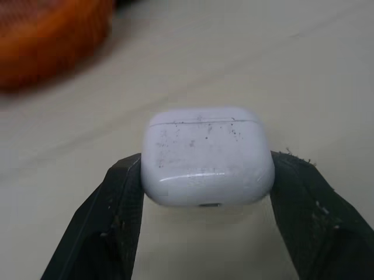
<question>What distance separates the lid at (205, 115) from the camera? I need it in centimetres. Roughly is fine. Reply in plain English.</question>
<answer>By my estimate, the lid at (205, 115) is 10 centimetres from the camera.</answer>
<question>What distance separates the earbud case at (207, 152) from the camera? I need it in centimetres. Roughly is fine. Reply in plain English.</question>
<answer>By my estimate, the earbud case at (207, 152) is 9 centimetres from the camera.</answer>
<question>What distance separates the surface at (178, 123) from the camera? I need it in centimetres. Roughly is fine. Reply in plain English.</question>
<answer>By my estimate, the surface at (178, 123) is 10 centimetres from the camera.</answer>
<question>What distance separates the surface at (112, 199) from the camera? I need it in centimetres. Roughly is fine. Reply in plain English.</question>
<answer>By my estimate, the surface at (112, 199) is 7 centimetres from the camera.</answer>
